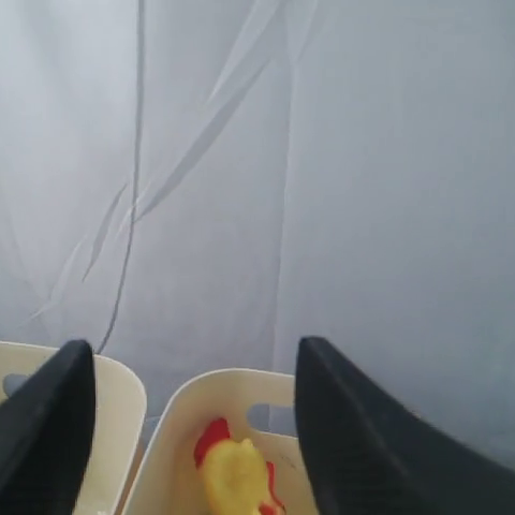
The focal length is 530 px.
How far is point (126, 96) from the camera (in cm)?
48.4
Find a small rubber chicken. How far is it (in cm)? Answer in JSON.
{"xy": [236, 474], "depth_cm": 36.7}
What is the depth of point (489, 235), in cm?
43.4
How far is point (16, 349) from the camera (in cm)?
40.7
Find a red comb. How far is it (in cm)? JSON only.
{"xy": [217, 431], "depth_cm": 39.9}
